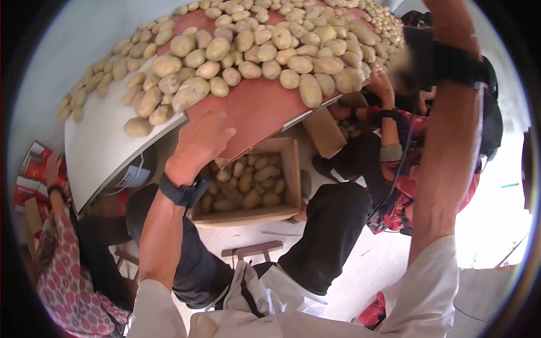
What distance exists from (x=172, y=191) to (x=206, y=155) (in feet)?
0.252

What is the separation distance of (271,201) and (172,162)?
562 millimetres

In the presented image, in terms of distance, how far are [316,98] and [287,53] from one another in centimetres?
18.4

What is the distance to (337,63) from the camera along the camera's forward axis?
0.431m

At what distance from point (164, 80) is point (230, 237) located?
70.8 cm

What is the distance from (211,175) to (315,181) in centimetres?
50.1

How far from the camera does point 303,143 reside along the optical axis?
3.300 feet

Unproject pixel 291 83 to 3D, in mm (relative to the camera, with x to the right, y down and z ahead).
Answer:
(60, -251, 446)

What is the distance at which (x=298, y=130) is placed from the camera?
1.015 m

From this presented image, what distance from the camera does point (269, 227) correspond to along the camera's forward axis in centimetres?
83.1

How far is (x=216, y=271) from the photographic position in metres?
0.387

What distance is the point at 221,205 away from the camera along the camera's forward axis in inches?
28.18

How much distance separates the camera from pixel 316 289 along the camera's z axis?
370 millimetres

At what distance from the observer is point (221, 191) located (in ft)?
2.355

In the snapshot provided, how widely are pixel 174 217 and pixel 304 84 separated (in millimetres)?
456

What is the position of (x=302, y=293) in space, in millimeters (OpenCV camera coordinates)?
(84, 321, 364)

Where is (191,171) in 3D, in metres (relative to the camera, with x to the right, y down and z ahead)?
(-0.117, 0.000, 0.237)

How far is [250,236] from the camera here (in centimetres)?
79.4
